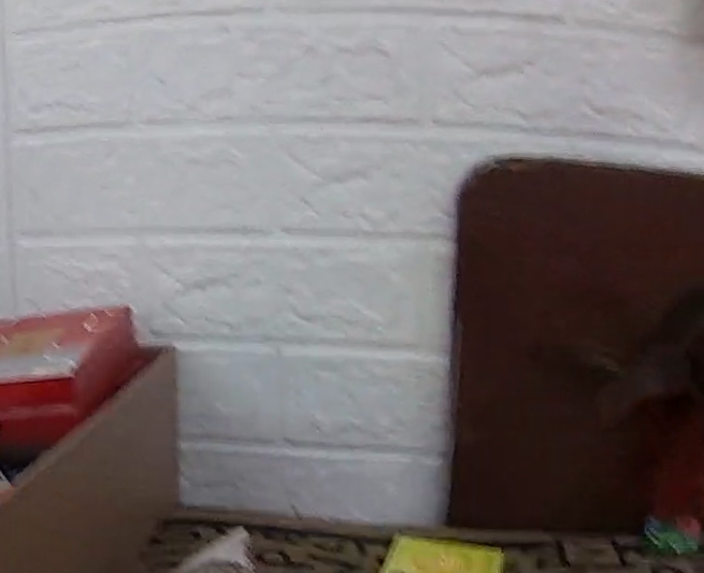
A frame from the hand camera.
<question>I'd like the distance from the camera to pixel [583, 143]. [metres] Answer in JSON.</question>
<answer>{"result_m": 0.530}</answer>
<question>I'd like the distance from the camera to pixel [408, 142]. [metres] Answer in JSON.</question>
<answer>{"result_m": 0.540}</answer>
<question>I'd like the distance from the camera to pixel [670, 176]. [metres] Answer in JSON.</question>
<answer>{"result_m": 0.511}</answer>
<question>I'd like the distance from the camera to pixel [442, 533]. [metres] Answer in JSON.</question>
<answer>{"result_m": 0.541}</answer>
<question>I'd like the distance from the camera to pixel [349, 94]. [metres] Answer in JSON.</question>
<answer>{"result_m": 0.537}</answer>
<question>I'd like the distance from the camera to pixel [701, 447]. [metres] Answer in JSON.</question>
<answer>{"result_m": 0.478}</answer>
